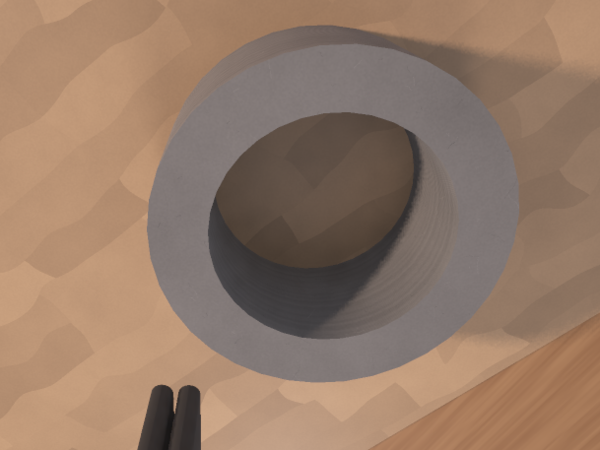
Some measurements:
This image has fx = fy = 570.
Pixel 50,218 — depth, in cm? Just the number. 21.3
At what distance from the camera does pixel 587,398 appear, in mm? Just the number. 280
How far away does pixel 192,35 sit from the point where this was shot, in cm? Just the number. 19.1
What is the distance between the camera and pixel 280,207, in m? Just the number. 0.221
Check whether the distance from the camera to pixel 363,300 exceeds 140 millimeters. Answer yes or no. yes
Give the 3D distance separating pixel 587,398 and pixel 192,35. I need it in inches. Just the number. 9.5
